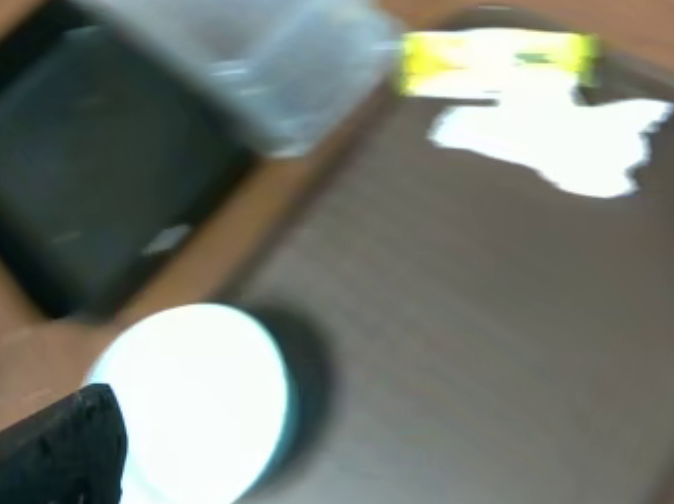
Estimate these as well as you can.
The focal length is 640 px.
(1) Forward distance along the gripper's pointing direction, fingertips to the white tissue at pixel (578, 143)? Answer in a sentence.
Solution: The forward distance from the fingertips along the gripper's axis to the white tissue at pixel (578, 143) is 31.9 cm.
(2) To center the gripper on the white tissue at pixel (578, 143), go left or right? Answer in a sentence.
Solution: To bring the tool in line with the white tissue at pixel (578, 143), nudge it right.
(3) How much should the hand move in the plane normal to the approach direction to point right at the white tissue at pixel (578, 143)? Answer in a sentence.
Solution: To center the white tissue at pixel (578, 143) on the tool axis, the gripper moves 9.6 cm to the right and 6.5 cm down.
